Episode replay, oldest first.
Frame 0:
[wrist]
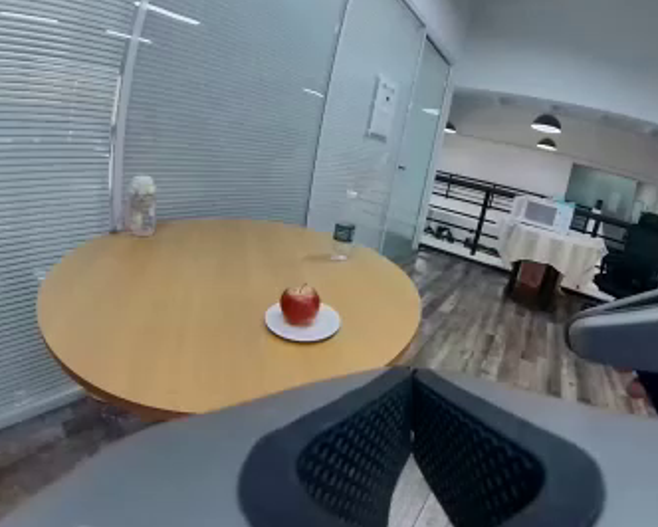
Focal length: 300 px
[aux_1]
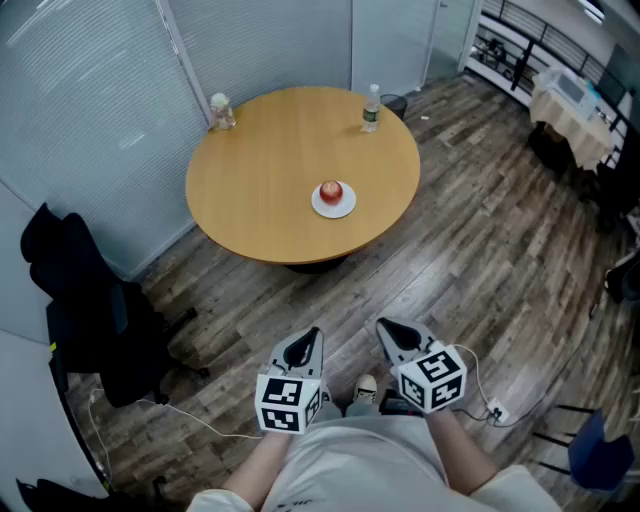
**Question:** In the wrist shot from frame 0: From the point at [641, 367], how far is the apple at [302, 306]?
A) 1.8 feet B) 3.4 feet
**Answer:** A)

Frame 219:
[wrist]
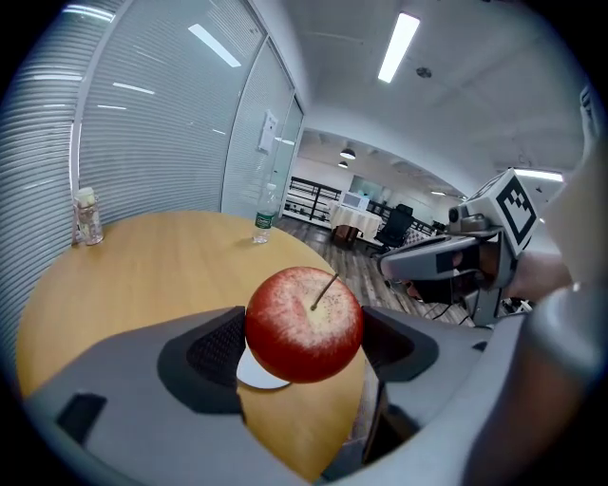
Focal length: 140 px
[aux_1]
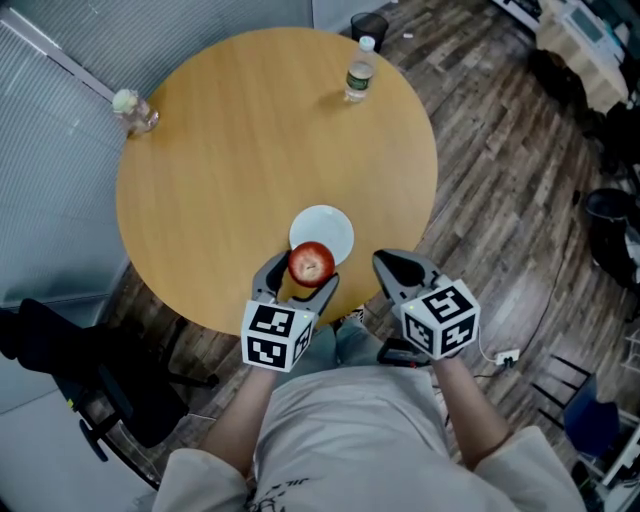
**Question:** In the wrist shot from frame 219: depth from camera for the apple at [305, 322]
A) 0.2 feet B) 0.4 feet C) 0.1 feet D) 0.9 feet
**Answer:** A)

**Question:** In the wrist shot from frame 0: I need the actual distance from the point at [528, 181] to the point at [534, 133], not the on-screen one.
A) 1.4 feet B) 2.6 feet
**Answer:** B)

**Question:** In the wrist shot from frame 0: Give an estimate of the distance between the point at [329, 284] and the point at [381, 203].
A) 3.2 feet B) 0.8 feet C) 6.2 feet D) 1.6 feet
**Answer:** C)

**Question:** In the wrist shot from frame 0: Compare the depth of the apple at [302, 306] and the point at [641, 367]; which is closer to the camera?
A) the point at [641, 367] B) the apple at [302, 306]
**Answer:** A)

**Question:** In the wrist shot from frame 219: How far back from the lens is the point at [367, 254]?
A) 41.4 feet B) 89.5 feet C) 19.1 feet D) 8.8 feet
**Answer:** D)

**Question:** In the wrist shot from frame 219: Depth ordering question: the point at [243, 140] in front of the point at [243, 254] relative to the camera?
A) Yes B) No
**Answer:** B)

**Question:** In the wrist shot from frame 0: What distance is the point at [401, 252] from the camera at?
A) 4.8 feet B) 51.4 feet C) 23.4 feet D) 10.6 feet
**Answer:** D)

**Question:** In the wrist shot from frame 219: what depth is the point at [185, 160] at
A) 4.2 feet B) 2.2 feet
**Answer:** B)

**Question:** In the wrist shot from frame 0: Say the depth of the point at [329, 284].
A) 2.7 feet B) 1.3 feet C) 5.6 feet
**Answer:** A)

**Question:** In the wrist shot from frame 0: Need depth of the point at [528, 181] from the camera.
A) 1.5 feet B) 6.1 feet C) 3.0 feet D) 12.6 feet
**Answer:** D)

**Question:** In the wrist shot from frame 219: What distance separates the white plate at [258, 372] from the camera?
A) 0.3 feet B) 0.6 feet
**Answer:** B)

